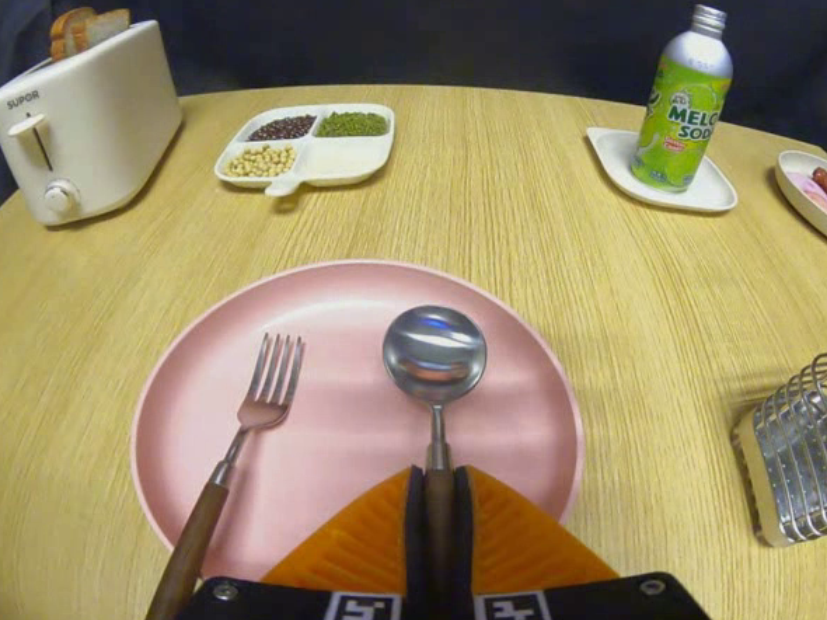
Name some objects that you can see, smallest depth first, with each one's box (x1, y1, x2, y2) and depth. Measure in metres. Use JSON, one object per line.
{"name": "pink plate", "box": [132, 261, 583, 579], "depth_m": 0.207}
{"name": "green soda bottle", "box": [629, 4, 733, 192], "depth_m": 0.279}
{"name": "white divided dish", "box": [214, 102, 395, 198], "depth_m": 0.367}
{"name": "white divided dish", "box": [586, 128, 737, 213], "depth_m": 0.377}

